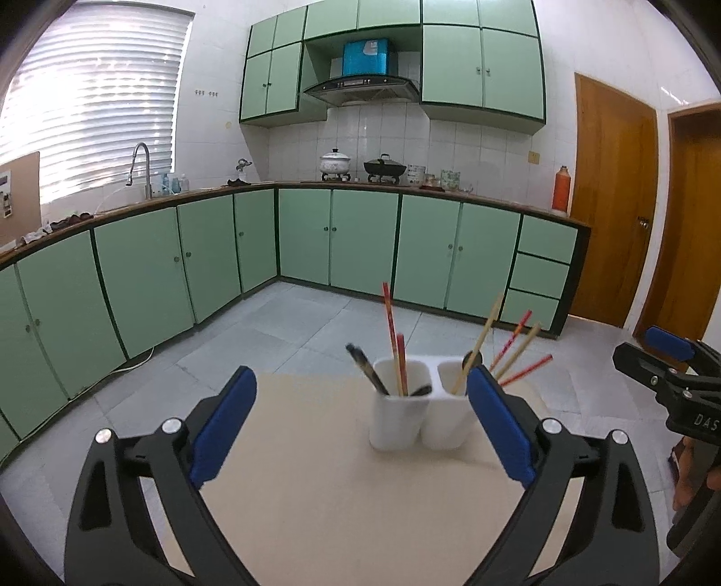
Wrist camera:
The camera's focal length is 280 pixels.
larger camera distance the spot at pixel [174, 208] or the spot at pixel [529, 251] ... spot at pixel [529, 251]
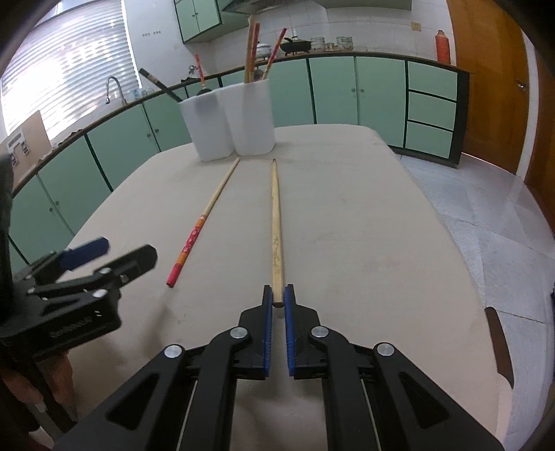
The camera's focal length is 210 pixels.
larger camera distance the spot at pixel [437, 190] or the spot at pixel [212, 351] ... spot at pixel [437, 190]
